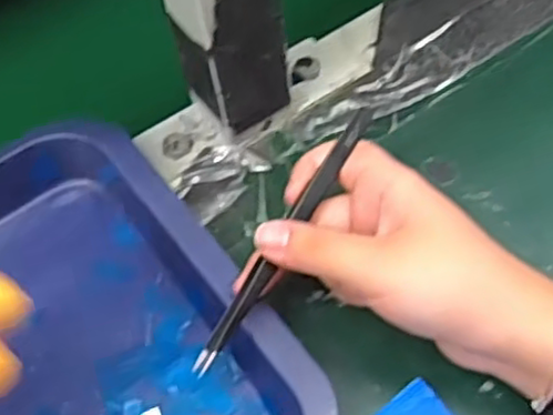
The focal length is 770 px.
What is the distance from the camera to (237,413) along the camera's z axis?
333 millimetres

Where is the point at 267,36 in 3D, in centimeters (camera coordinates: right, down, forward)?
(-0.4, -7.9, 35.5)

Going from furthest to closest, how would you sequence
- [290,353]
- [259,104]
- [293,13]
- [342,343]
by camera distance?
[293,13]
[259,104]
[342,343]
[290,353]

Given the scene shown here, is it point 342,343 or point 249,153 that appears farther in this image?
point 249,153

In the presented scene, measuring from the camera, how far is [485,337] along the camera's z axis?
0.284m

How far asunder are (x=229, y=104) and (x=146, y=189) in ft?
0.190

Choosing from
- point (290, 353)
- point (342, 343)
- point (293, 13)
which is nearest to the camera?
point (290, 353)

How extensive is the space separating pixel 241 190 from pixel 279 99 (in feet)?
0.167

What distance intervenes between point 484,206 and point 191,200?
149 millimetres

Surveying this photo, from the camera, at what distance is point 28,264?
0.378 m

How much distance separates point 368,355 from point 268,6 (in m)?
0.163

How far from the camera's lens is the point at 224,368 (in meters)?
0.342

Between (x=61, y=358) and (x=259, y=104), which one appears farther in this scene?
(x=259, y=104)

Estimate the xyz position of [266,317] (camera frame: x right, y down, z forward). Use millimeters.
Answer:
(-4, 47, 326)

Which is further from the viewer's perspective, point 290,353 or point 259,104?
point 259,104

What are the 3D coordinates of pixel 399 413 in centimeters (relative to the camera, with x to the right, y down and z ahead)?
(5.2, 8.7, 32.3)

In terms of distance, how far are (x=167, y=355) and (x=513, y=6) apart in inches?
11.14

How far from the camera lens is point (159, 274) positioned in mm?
371

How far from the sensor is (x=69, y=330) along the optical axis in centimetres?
36.0

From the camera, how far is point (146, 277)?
0.372 metres

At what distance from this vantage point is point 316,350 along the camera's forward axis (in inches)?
13.93

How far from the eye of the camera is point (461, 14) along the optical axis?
0.446 meters
